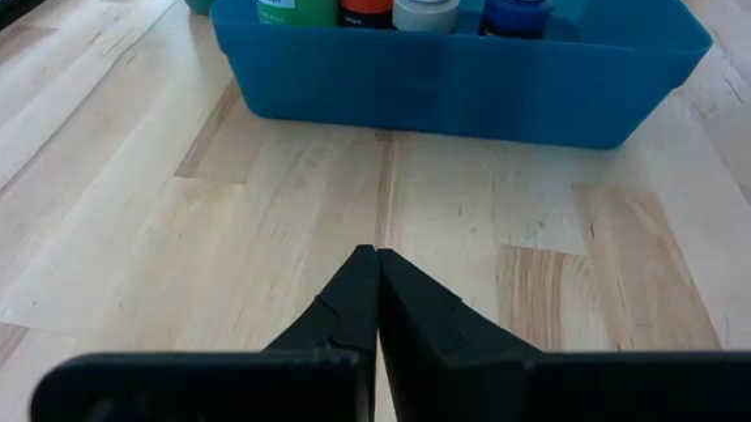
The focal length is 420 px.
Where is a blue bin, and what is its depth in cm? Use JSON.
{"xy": [566, 89], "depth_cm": 21.6}
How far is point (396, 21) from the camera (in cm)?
22.1
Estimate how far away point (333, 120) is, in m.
0.27
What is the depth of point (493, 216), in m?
0.22
